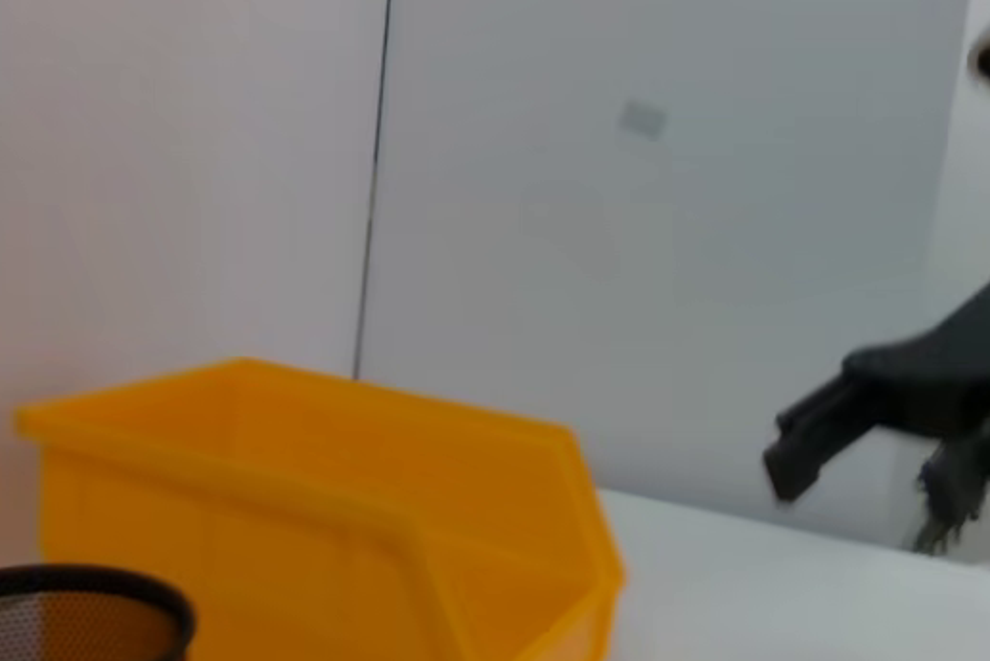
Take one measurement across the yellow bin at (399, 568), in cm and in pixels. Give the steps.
Actual span ≈ 23.6 cm
Opposite edges: (46, 557), (617, 557)
Apparent span = 617 − 46 = 571 px
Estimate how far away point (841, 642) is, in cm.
62.2
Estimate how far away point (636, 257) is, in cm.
83.6
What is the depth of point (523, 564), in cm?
52.0
